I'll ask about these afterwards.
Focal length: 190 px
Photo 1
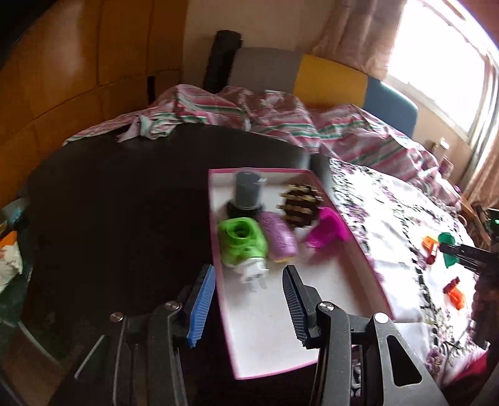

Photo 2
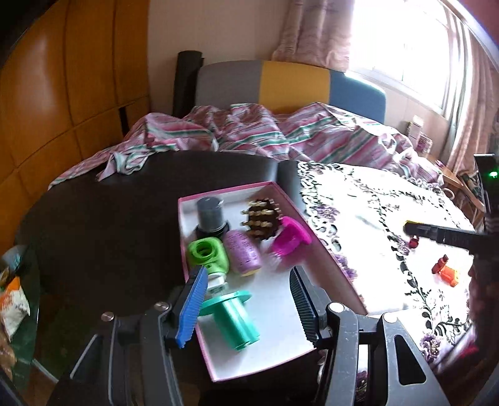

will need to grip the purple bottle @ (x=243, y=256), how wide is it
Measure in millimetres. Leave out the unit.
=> 44
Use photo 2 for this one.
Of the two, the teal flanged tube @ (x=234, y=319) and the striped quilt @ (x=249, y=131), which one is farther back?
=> striped quilt
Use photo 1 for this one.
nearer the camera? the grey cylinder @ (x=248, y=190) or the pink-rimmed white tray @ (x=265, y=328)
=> pink-rimmed white tray
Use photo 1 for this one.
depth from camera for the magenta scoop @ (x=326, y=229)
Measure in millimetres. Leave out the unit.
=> 243
